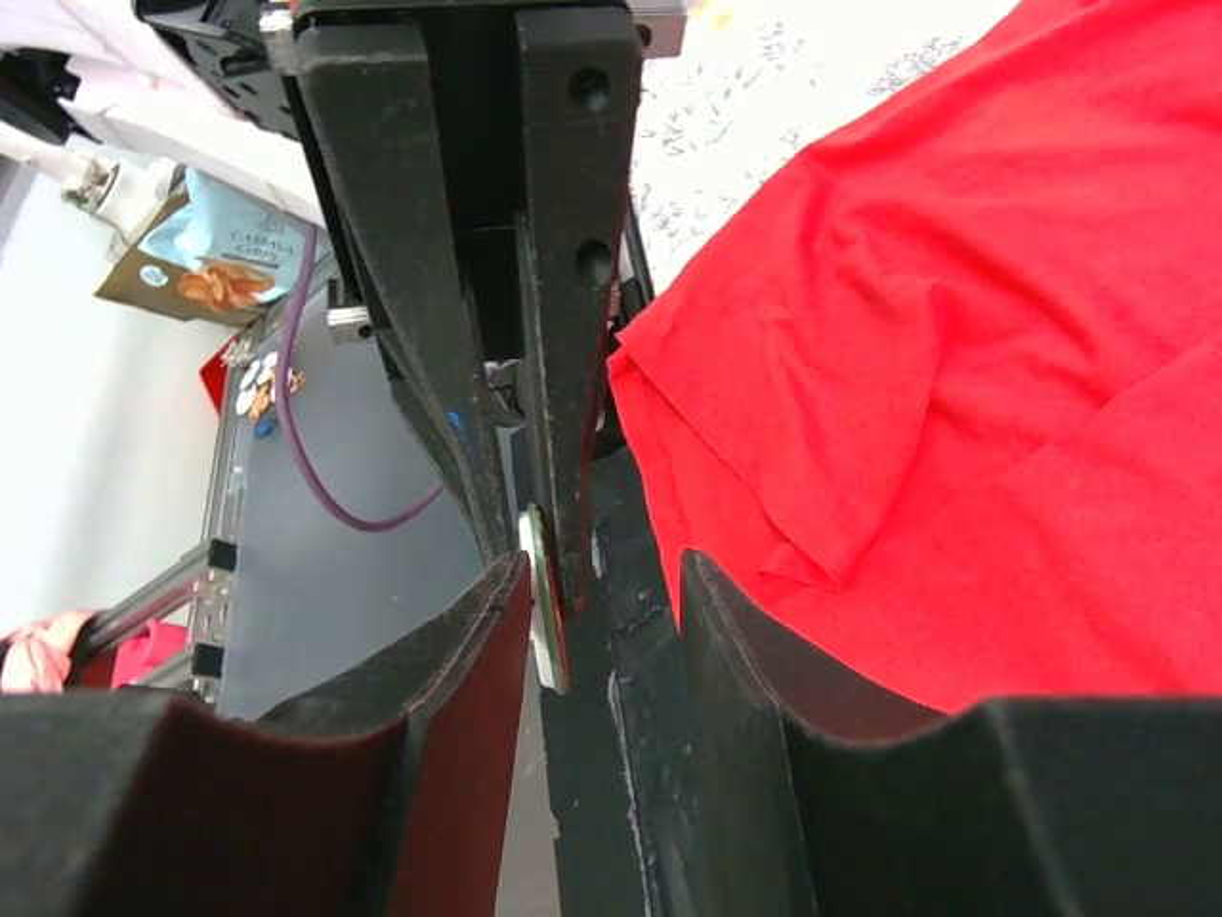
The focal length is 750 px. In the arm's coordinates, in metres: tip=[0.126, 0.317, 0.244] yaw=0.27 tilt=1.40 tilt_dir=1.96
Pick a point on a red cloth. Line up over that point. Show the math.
Red cloth: at (923, 396)
Where the gripper would land: (931, 717)
Error right in the picture ≈ 0.027 m
Error up in the picture ≈ 0.141 m
Picture right, in the arm's axes = (cos(yaw), sin(yaw)) = (cos(0.27), sin(0.27)) = (0.964, 0.267)
Picture up, in the arm's axes = (-sin(yaw), cos(yaw)) = (-0.267, 0.964)
Move = error right × picture right + error up × picture up = 0.027 × (0.964, 0.267) + 0.141 × (-0.267, 0.964) = (-0.012, 0.143) m
New position = tip + move = (0.126, 0.317) + (-0.012, 0.143) = (0.114, 0.460) m
Length of the move = √((-0.012)² + 0.143²) = 0.144 m
Lined up already (within 0.02 m)? 0.144 ≥ 0.02, so no
